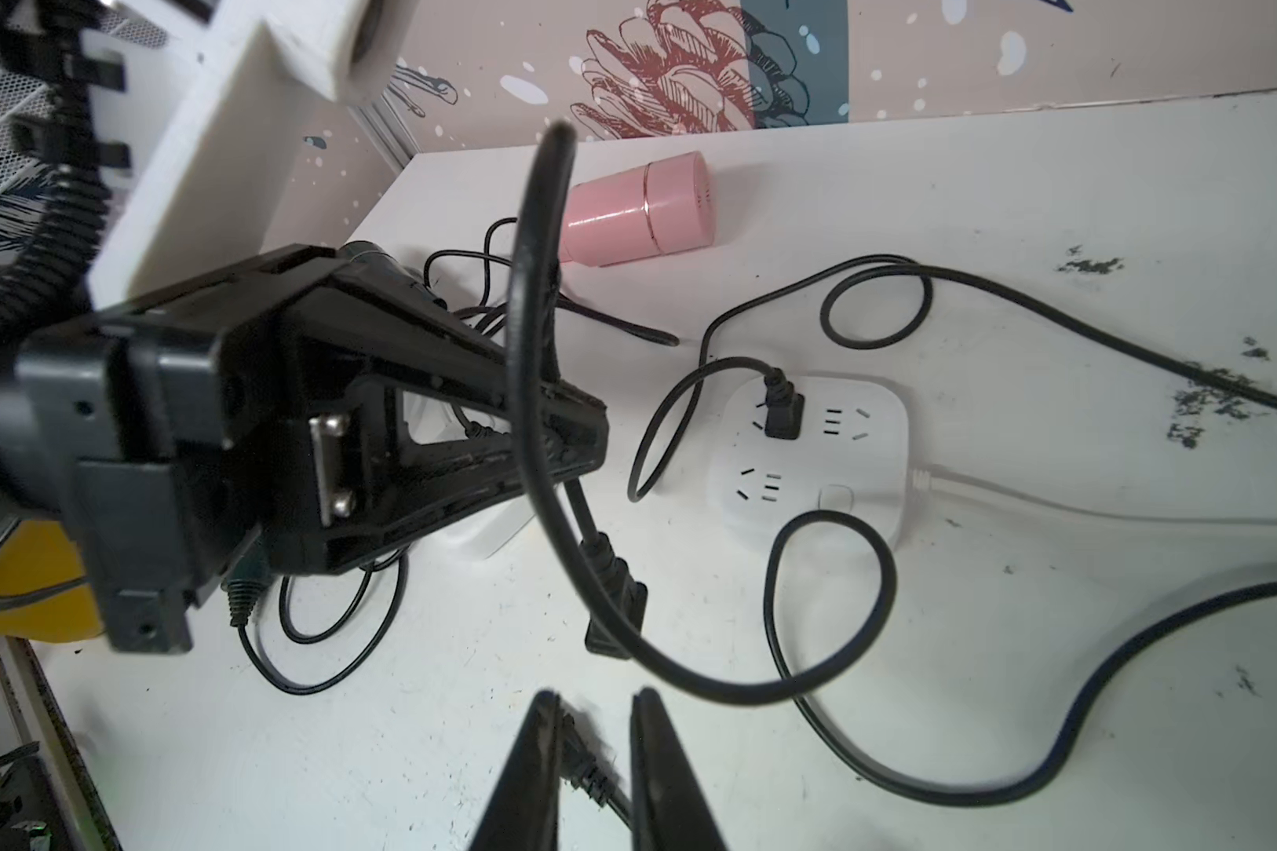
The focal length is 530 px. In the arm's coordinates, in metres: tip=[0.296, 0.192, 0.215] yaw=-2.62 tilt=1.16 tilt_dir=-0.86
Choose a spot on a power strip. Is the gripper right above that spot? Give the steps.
Power strip: pixel (872, 438)
Spot straight below the gripper: (765, 799)
Error right in the image ≈ 0.086 m
Error up in the image ≈ 0.143 m
Image right, in the arm's axes = (cos(yaw), sin(yaw)) = (cos(-2.62), sin(-2.62)) = (-0.867, -0.498)
Image up, in the arm's axes = (-sin(yaw), cos(yaw)) = (0.498, -0.867)
Move = error right · image right + error up · image up = 0.086 · (-0.867, -0.498) + 0.143 · (0.498, -0.867) = (-0.003, -0.167) m
New position = tip + move = (0.296, 0.192) + (-0.003, -0.167) = (0.293, 0.025) m
Length of the move = √((-0.003)² + (-0.167)²) = 0.167 m
Lined up (within 0.02 m)? 0.167 ≥ 0.02, so no
